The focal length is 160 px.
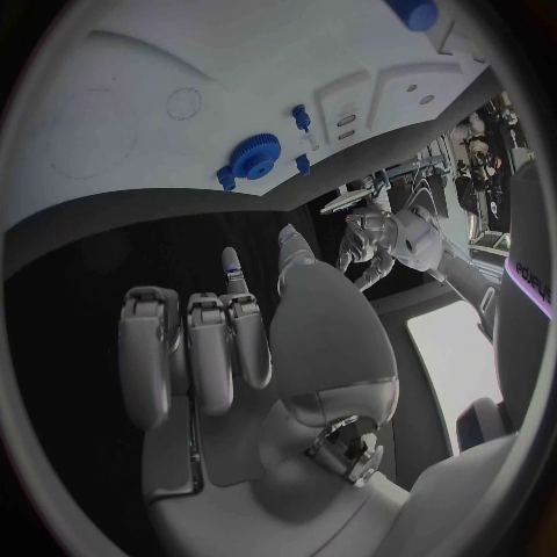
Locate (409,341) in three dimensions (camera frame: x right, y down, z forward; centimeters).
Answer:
(178.8, 67.2, 154.7)

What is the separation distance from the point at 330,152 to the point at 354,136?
0.05 m

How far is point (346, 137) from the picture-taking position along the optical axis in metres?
0.17

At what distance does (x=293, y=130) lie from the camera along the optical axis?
0.478ft

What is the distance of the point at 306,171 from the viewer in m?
0.22

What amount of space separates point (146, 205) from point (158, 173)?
2.86 inches

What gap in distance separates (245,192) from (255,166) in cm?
13.0

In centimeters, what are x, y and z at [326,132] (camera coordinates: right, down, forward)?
(6.7, -14.8, 16.0)

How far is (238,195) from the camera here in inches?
11.45

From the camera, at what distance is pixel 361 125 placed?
15.3 cm

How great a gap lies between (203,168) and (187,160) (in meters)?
0.03

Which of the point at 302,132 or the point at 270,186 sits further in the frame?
the point at 270,186

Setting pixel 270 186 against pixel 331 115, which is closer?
pixel 331 115

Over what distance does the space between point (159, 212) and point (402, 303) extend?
10.216 feet

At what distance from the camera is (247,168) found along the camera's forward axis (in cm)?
15.6

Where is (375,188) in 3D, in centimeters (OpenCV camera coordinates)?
(98.7, -70.2, 124.1)

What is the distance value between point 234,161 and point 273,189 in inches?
8.66

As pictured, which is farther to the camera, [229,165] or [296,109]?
[229,165]

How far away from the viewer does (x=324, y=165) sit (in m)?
0.30

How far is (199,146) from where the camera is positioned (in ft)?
0.36

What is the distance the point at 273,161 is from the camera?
0.16 meters

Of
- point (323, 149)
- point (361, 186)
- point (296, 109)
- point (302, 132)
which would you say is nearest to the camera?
point (296, 109)

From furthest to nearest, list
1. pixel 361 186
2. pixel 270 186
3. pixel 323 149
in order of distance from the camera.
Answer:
pixel 361 186
pixel 270 186
pixel 323 149
